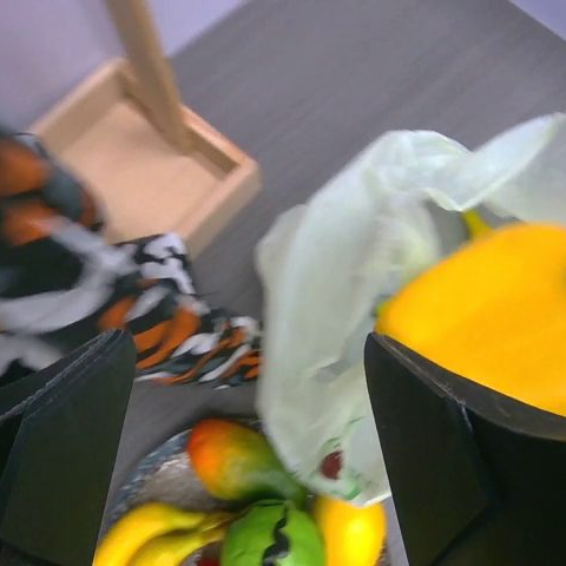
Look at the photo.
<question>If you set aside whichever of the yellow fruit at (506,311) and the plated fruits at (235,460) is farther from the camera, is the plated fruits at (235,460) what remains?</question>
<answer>No.</answer>
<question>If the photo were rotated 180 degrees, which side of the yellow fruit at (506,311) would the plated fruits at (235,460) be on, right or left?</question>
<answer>Right.</answer>
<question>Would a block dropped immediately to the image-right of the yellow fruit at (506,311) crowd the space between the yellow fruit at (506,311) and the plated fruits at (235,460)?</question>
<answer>No.</answer>
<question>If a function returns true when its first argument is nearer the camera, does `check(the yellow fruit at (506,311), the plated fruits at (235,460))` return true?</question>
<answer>Yes.</answer>
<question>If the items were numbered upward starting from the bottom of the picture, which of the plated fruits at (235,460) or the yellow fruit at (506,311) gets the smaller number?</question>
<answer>The plated fruits.</answer>
